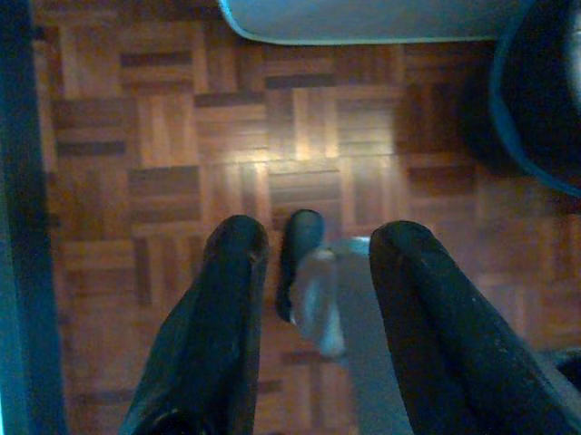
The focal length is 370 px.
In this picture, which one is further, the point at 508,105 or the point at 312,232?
the point at 312,232

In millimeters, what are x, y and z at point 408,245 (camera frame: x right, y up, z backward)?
(27, -6, -85)

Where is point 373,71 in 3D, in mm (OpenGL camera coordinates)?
(144, 259, -630)

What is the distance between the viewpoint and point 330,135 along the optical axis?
63.6cm

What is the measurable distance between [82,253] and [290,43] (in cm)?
50.8

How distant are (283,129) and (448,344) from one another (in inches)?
23.69

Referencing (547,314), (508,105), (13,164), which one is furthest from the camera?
(547,314)

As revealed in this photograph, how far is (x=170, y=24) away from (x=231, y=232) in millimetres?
652

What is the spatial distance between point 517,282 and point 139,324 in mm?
680

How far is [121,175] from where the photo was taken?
62.8 cm

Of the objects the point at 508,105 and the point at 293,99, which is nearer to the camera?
the point at 508,105

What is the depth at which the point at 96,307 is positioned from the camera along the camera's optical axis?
630mm

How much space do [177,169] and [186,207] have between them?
0.227 ft

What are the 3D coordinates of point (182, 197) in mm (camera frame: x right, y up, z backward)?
(-188, 40, -632)

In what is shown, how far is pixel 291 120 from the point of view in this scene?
0.633 meters

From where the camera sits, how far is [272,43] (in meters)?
0.625

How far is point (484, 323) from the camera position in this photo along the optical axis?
6.2 cm

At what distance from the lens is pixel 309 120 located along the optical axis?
2.081ft

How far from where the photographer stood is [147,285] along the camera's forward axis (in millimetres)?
631

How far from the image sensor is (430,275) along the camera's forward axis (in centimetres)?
7.3

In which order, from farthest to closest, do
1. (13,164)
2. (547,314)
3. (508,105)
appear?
1. (547,314)
2. (13,164)
3. (508,105)

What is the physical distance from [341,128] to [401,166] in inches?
4.92
